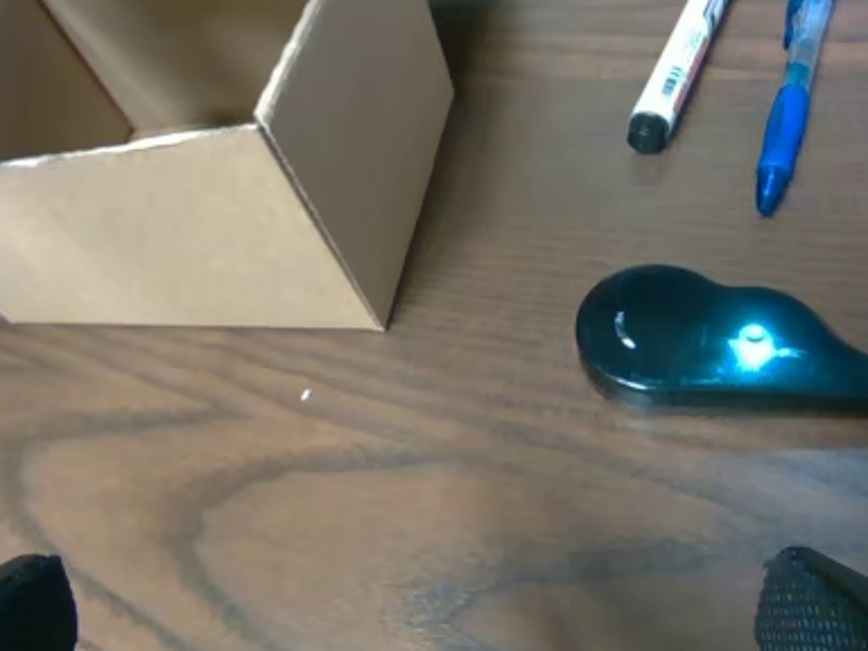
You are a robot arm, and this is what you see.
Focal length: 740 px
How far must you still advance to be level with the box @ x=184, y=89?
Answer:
0.34 meters in the pointing direction.
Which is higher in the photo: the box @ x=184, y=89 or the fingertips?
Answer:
The box @ x=184, y=89 is higher in the photo.
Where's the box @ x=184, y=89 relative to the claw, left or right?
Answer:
Pretty sure it's left.
